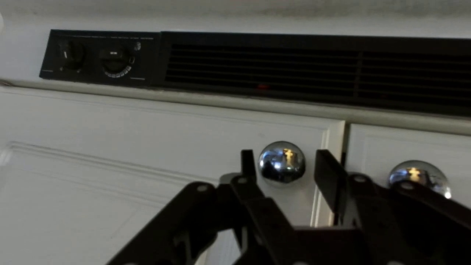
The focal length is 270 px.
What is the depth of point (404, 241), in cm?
7.9
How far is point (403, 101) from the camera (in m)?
0.178
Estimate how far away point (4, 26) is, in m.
0.302
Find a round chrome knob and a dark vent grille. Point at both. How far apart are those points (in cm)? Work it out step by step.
Round chrome knob: pixel (281, 161), depth ≈ 18.1 cm
Dark vent grille: pixel (312, 69), depth ≈ 19.8 cm
Offset in the image plane ≈ 7.1 cm
Depth offset = 19.8 − 18.1 = 1.7 cm
Distance = √(offset in the image plane² + depth offset²) = √(7.1² + 1.7²) = 7.3 cm
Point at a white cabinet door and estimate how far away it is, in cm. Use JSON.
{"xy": [140, 129], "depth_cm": 23.6}
